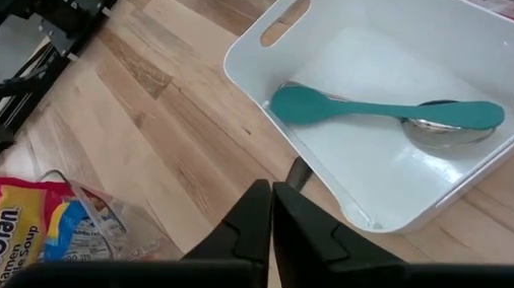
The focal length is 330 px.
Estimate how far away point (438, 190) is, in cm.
23.6
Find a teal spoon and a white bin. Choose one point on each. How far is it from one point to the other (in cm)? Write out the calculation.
Teal spoon: pixel (300, 105), depth ≈ 30.5 cm
White bin: pixel (390, 44), depth ≈ 29.5 cm
Gap in the image plane ≈ 9.7 cm
Depth gap = 30.5 - 29.5 = 1.0 cm
Straight-line distance = √(gap in the image plane² + depth gap²) = √(9.7² + 1.0²) = 9.8 cm
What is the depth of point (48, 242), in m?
0.273
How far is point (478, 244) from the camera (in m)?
0.215
